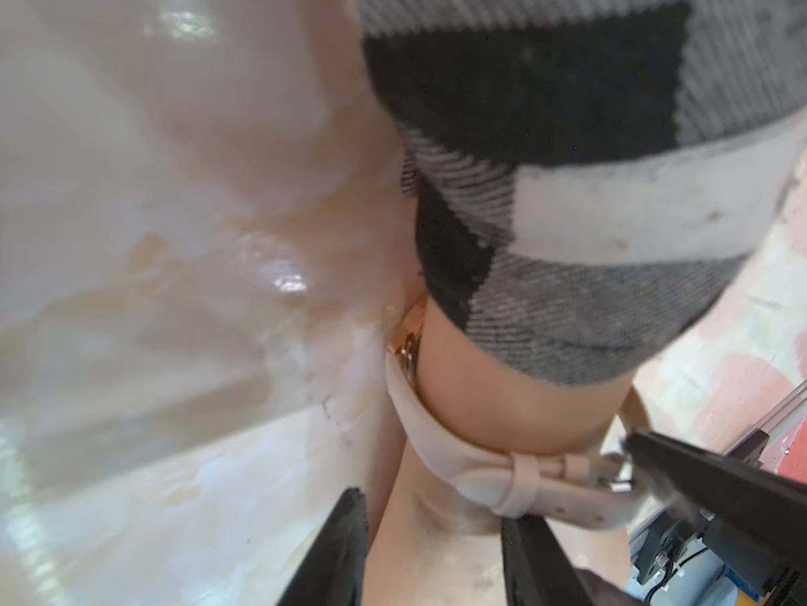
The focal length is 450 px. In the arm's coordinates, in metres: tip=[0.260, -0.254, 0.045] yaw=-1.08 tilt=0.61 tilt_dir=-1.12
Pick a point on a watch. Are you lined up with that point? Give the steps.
Watch: at (464, 461)
Where the gripper would land if lowered vertically: (370, 409)
Error right in the picture ≈ 0.002 m
Error up in the picture ≈ 0.018 m, ignoring height (the point only appears below the landing spot because of the viewpoint)
Picture right, in the arm's axes = (cos(yaw), sin(yaw)) = (cos(-1.08), sin(-1.08)) = (0.471, -0.882)
Picture up, in the arm's axes = (-sin(yaw), cos(yaw)) = (0.882, 0.471)
Move = error right × picture right + error up × picture up = 0.002 × (0.471, -0.882) + 0.018 × (0.882, 0.471) = (0.017, 0.007) m
New position = tip + move = (0.260, -0.254) + (0.017, 0.007) = (0.277, -0.247) m
Length of the move = √(0.017² + 0.007²) = 0.018 m
Lined up (within 0.02 m)? 0.018 < 0.02, so yes
